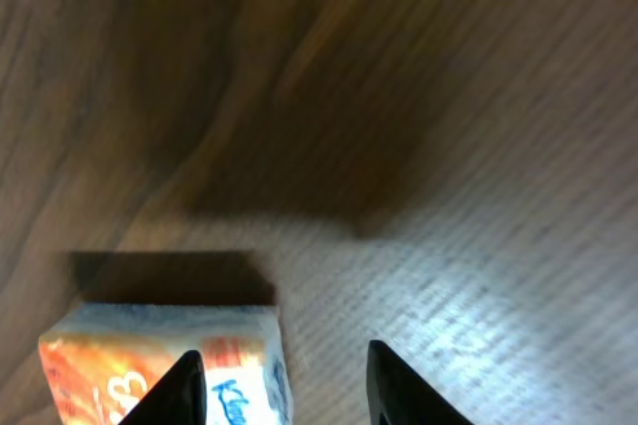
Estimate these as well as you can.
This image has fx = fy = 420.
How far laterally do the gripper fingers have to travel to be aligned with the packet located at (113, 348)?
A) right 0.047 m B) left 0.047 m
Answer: B) left 0.047 m
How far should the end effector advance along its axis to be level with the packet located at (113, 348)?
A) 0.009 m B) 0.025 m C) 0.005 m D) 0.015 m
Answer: B) 0.025 m
